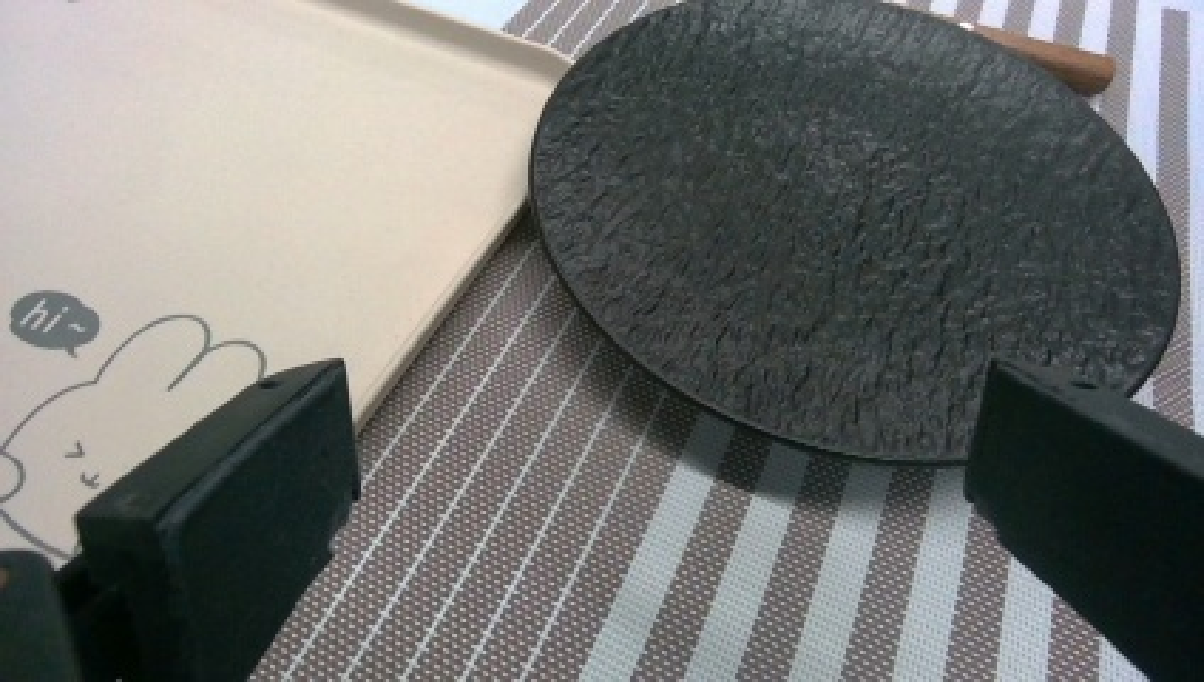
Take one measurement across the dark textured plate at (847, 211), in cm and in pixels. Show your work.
Physical size ≈ 20.5 cm
Edges: (540, 122), (1167, 332)
Size in the image = √((1167 − 540)² + (332 − 122)²) = 661 px
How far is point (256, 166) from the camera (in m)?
0.234
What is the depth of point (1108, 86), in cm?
25.7
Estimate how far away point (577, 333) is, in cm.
20.0
